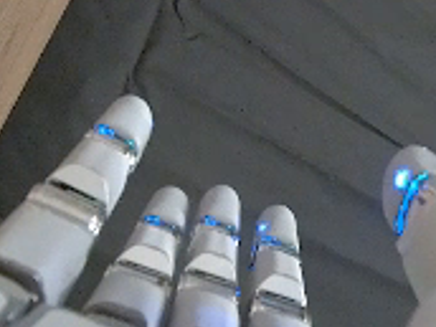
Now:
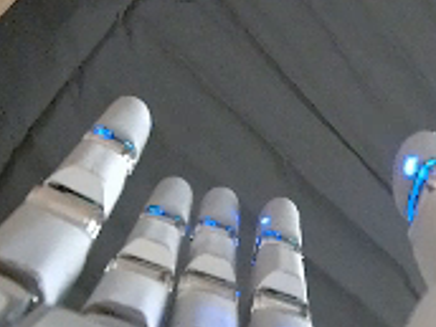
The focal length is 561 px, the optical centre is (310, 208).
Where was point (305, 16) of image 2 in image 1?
[320, 17]
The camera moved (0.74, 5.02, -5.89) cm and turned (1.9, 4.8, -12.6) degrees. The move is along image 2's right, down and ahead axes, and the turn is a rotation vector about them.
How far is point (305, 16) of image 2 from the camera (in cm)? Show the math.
In image 1: (320, 17)
Lens distortion: small, but non-square pixels can throw off triangulation
Depth ≈ 83.1 cm
